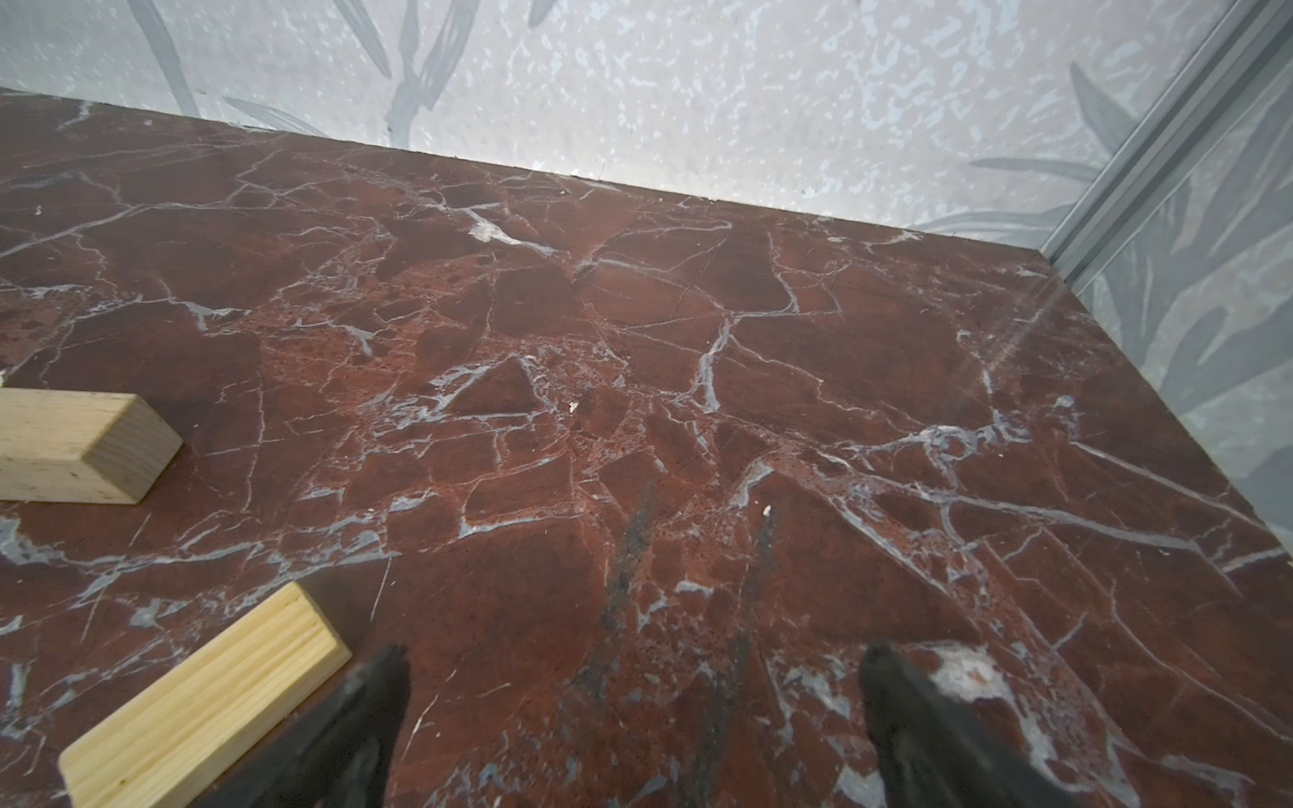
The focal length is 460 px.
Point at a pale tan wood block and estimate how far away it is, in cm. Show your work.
Pixel: (159, 750)
Opposite edges: (169, 671), (235, 760)
Size in the image = sqrt((235 - 169)^2 + (760 - 671)^2) = 111 px
True size ≈ 3.2 cm
Distance = focal length * true size / size in the image = 460 * 3.2 / 111 = 13.3 cm
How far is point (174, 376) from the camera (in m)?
0.220
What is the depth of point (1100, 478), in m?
0.231
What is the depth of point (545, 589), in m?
0.172
